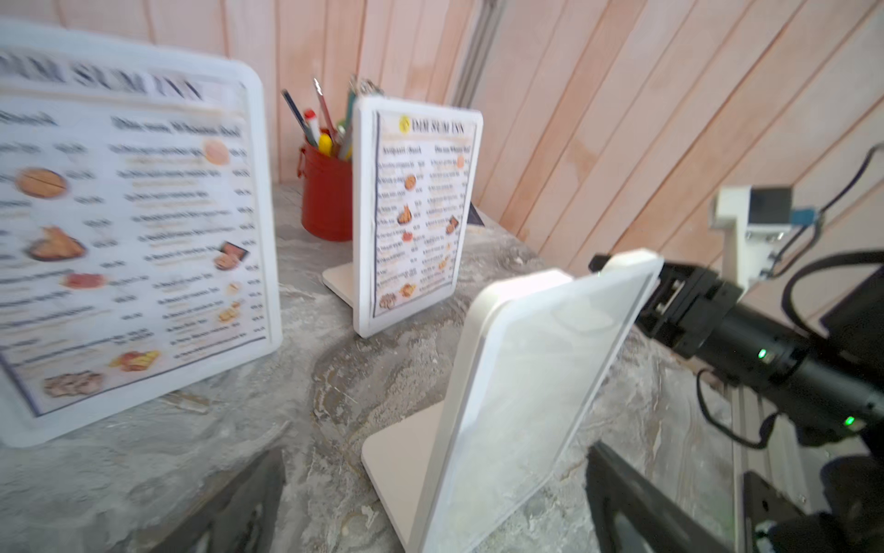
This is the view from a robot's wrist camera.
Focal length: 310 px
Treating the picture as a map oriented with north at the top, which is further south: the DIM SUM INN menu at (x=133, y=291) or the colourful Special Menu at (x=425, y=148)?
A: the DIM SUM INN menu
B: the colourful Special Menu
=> A
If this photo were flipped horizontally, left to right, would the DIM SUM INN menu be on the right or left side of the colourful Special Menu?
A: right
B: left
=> A
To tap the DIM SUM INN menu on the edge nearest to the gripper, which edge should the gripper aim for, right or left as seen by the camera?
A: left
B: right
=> B
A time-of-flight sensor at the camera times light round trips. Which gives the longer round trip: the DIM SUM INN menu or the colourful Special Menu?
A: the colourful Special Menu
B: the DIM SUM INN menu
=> A
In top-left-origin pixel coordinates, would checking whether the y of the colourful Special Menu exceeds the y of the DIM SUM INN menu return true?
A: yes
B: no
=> B
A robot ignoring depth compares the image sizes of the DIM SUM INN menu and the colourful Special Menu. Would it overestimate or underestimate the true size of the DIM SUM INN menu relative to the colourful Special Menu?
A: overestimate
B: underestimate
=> A
